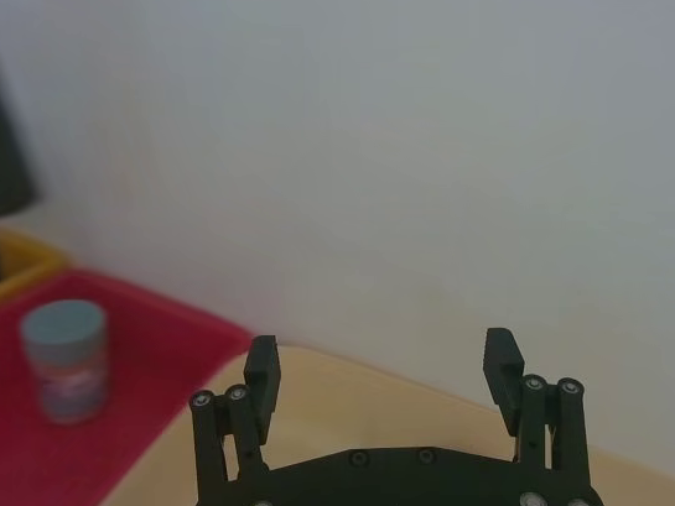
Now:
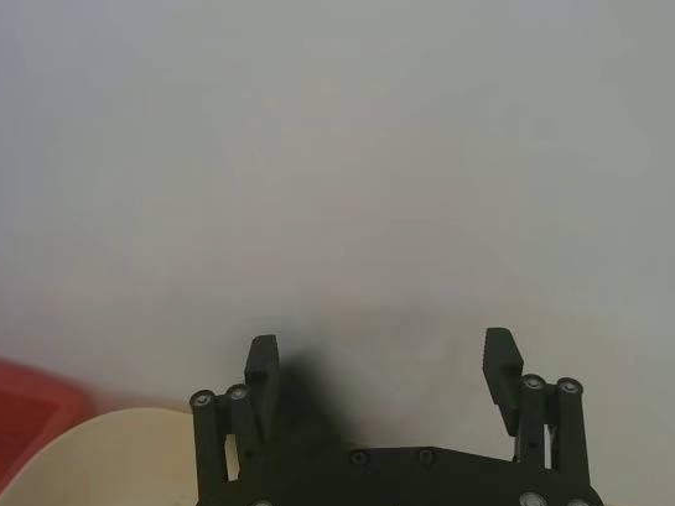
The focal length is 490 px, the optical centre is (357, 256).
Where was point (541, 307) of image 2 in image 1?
[603, 287]
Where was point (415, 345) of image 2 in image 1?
[512, 313]
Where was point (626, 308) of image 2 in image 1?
[660, 291]
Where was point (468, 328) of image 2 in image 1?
[552, 300]
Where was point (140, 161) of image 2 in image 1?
[359, 170]
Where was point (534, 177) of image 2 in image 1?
[604, 196]
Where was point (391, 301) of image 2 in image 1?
[502, 276]
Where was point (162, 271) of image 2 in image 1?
[348, 245]
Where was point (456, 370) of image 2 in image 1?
[539, 335]
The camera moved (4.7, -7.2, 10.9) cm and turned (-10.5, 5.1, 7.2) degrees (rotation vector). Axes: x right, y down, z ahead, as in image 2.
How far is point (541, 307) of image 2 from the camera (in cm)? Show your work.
In image 1: (603, 287)
Lens distortion: small
With the camera's turn undone = (603, 287) rotated by (10.5, -5.1, -7.2) degrees = (549, 170)
Disparity in y = 170 - 307 = -137 px
Pixels from centre = 170 - 256 = -86 px
Depth = (focal length * move down - pixels from centre * move ahead) / disparity = (490 * (-7.2) - (-86) * 10.9) / (-137) = (-3528 - (-937.4)) / (-137) = -2590.6 / (-137) = 18.9 cm
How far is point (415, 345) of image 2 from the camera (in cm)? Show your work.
In image 1: (512, 313)
Lens distortion: small
With the camera's turn undone = (512, 313) rotated by (10.5, -5.1, -7.2) degrees = (465, 206)
Disparity in y = 206 - 345 = -139 px
Pixels from centre = 206 - 256 = -50 px
Depth = (focal length * move down - pixels from centre * move ahead) / disparity = (490 * (-7.2) - (-50) * 10.9) / (-139) = (-3528 - (-545)) / (-139) = -2983 / (-139) = 21.5 cm
